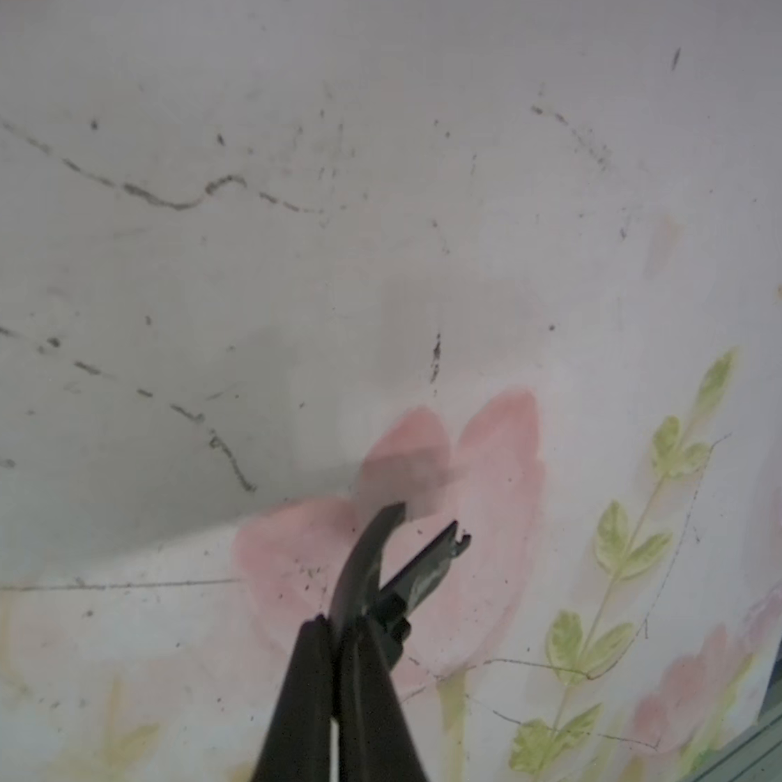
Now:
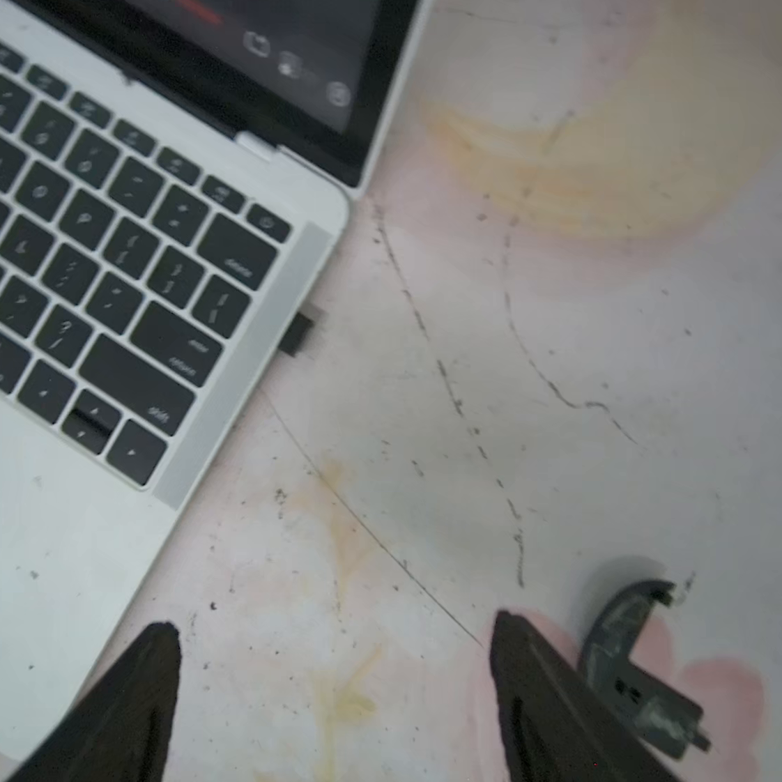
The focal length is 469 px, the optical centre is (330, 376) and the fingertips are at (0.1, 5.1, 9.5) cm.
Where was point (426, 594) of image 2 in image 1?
[135, 588]
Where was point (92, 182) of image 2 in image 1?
out of view
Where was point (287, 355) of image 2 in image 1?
out of view
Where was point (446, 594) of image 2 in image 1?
[162, 568]
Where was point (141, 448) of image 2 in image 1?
out of view
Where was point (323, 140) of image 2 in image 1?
out of view
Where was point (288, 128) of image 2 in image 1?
out of view
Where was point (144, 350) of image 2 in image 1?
out of view
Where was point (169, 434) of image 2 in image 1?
out of view
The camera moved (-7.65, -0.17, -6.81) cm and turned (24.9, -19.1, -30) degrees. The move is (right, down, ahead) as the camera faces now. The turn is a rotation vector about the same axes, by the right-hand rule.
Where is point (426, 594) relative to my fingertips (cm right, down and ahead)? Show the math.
Same point in image 1: (135, 588)
Lens distortion: small
Corrected for the turn = (135, 588) rotated by (-24.9, 19.1, 30) degrees = (123, 725)
Parallax in x = 123 - 426 = -303 px
Pixels from centre = 123 - 330 = -207 px
Depth = (focal length * move right - pixels from centre * move ahead) / parallax = (469 * (-7.65) - (-207) * (-6.81)) / (-303) = (-3587.85 - 1409.67) / (-303) = -4997.52 / (-303) = 16.5 cm
Right of the camera ~ 3.4 cm
Down from the camera ~ 7.1 cm
From the fingertips = (right, down, depth) - fingertips = (3.4, 7.1, 16.5) - (0.1, 5.1, 9.5) = (3.3, 2.0, 7.0) cm
Between the fingers? no
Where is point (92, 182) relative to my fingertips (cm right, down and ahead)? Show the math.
Same point in image 1: out of view, so can't triangulate
Depth by eye ~ 16.9 cm
Right of the camera ~ -8.6 cm
Down from the camera ~ -6.5 cm
From the fingertips = (right, down, depth) - fingertips = (-8.6, -6.5, 16.9) - (0.1, 5.1, 9.5) = (-8.7, -11.6, 7.4) cm
Between the fingers? no
